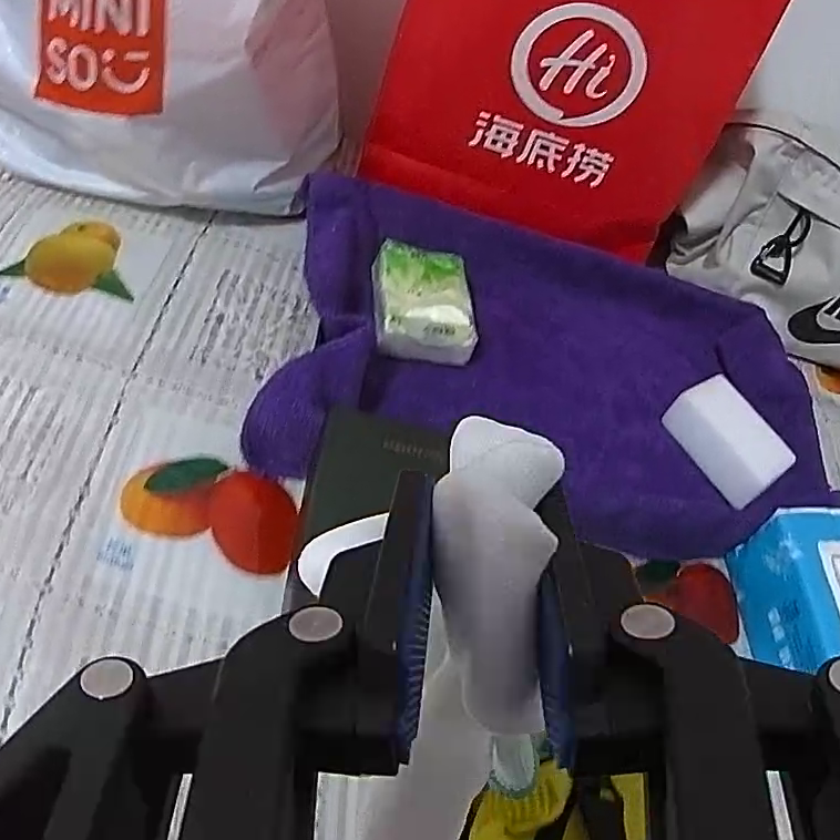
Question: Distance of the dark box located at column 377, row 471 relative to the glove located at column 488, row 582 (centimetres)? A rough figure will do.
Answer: Straight line: 17 cm.

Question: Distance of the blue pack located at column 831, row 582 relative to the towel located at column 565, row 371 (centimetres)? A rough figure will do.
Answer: Straight line: 21 cm.

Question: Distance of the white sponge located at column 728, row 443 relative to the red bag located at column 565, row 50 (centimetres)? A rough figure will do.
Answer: Straight line: 26 cm.

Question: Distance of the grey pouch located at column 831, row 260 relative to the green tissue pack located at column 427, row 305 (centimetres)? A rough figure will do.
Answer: Straight line: 33 cm.

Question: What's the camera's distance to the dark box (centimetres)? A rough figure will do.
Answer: It's roughly 26 cm from the lens.

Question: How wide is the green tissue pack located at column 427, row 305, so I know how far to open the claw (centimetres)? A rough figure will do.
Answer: Around 6 cm, I'd say.

